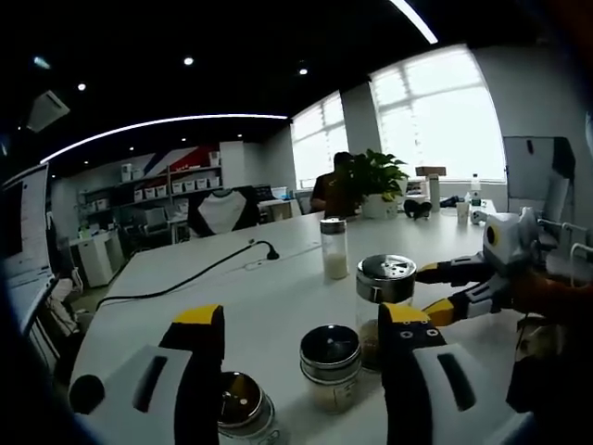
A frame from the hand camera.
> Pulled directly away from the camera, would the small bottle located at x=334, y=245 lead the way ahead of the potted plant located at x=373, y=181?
No
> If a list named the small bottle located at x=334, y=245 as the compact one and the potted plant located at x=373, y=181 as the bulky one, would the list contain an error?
No
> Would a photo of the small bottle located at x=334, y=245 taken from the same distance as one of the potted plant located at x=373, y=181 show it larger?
No
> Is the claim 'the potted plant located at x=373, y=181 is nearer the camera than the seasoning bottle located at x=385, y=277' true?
No
